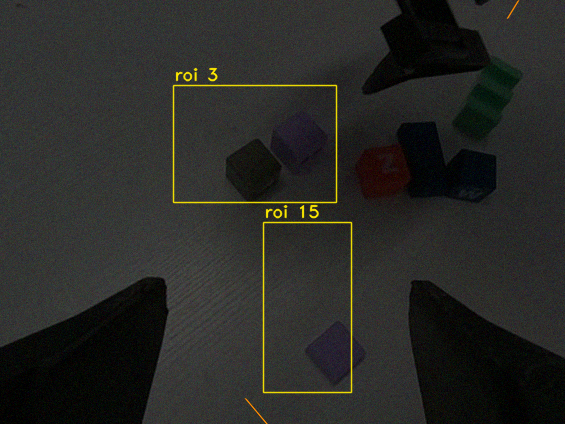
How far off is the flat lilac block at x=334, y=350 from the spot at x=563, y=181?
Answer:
Somewhere around 24.9 cm.
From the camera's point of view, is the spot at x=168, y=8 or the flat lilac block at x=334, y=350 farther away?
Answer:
It would be the spot at x=168, y=8.
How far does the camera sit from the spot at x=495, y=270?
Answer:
About 39.0 cm.
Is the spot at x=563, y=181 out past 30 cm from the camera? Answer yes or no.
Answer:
yes
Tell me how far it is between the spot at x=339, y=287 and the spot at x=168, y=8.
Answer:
Around 27.3 cm, point to point.
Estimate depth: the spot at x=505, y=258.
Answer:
39.4 cm.
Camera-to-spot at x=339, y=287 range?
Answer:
Somewhere near 37.2 cm.
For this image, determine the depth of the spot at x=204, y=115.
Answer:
Roughly 40.9 cm from the viewpoint.
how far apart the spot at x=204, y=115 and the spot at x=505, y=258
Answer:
26.2 cm or so.
